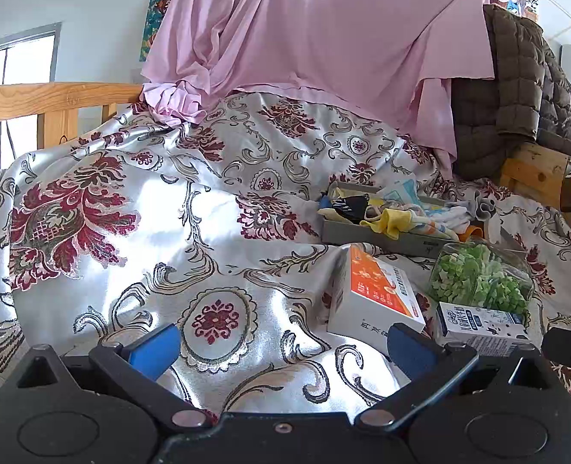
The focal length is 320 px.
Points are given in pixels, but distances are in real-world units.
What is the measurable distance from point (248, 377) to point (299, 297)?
9.8cm

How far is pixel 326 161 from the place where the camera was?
73.1 centimetres

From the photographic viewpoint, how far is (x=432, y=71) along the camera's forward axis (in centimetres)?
87.4

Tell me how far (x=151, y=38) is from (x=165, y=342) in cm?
137.9

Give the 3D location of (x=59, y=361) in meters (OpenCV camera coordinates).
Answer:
(-0.064, 0.036, 0.069)

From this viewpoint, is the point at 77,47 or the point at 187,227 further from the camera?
the point at 77,47

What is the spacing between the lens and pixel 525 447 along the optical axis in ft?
0.126

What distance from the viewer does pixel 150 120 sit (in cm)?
69.1

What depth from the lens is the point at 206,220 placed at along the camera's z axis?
1.251 feet

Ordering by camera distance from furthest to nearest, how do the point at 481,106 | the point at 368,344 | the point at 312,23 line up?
the point at 312,23
the point at 481,106
the point at 368,344

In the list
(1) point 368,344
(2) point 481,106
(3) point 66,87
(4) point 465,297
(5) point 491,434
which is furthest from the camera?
(2) point 481,106

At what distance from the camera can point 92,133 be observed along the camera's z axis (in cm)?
55.2

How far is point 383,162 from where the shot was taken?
2.461 ft

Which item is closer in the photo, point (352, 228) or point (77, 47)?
point (352, 228)

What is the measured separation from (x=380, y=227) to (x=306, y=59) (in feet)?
2.919

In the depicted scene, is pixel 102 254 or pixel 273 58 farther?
pixel 273 58

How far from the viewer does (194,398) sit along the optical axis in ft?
0.578

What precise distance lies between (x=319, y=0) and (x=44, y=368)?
134.9 centimetres

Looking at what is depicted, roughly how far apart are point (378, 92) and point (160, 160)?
0.985m

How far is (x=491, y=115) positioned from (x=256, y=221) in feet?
2.832

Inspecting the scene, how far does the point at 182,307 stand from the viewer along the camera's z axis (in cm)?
25.5

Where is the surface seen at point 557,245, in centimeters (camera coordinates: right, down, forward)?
(51.2, 1.6, 44.2)

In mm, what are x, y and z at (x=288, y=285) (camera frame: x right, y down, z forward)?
(3, 53, 316)
